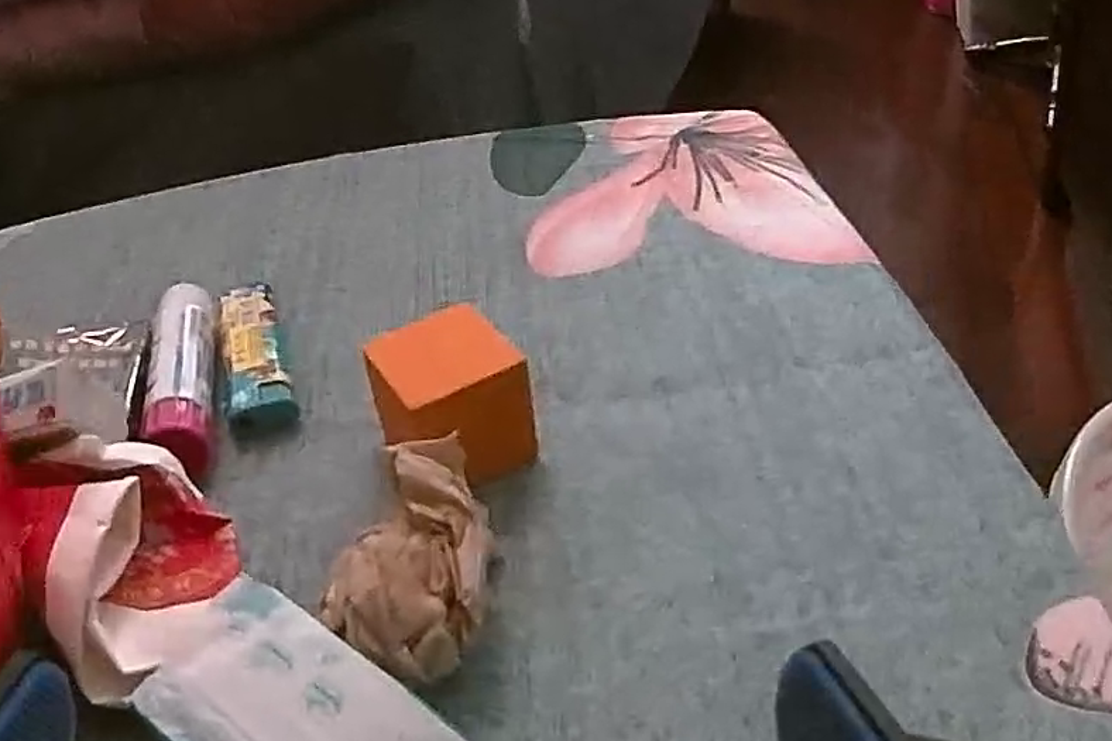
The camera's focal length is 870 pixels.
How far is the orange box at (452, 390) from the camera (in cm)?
24.4
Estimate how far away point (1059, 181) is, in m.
1.102
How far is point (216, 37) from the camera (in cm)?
59.0
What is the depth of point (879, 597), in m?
0.189
